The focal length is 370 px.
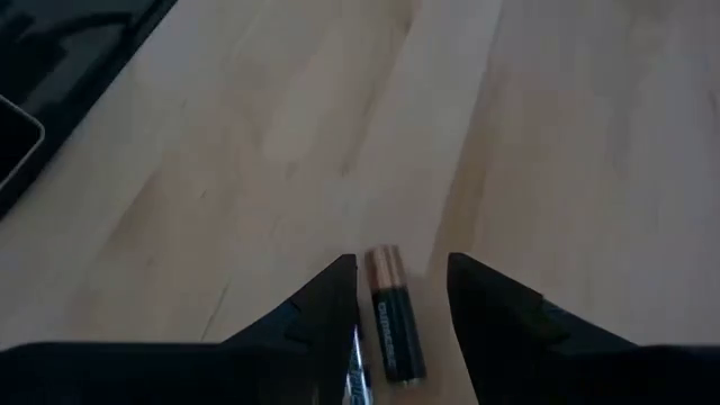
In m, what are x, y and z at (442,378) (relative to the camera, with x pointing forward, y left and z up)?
(0.130, -0.028, -0.062)

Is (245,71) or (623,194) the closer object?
(623,194)

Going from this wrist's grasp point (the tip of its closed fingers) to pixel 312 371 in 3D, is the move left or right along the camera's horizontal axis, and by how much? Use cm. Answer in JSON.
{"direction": "left", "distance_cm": 1.9}

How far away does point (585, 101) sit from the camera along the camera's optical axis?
0.177 m

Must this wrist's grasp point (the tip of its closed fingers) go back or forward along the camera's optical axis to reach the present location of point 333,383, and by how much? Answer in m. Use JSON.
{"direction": "back", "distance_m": 0.034}

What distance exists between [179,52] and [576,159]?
21.8 centimetres

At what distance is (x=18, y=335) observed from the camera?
0.476ft

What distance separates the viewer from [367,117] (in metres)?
0.181

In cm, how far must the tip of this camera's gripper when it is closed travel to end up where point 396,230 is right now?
4.6

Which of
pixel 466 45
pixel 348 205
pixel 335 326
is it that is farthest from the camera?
pixel 466 45

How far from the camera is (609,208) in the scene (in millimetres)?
153

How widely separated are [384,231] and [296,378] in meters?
0.107

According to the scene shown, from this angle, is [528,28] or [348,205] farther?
[528,28]

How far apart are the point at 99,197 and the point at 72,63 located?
0.082 m

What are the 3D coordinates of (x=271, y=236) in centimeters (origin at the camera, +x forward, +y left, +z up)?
(15.7, 3.9, -1.4)

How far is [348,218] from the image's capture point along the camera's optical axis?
0.520ft

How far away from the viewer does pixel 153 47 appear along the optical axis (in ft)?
0.698

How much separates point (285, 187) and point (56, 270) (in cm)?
10.4

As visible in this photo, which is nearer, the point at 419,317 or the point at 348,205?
the point at 419,317

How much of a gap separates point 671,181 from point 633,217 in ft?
0.086

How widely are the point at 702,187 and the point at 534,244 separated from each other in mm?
79

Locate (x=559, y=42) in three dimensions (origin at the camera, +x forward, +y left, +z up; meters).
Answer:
(0.195, -0.106, 0.087)

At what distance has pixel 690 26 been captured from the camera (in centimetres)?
19.4

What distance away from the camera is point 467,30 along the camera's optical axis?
0.666ft

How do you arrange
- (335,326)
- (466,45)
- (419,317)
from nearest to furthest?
(335,326)
(419,317)
(466,45)

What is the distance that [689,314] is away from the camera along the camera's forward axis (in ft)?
0.440

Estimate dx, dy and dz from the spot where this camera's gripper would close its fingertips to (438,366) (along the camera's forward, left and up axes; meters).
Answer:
(0.022, -0.016, -0.040)
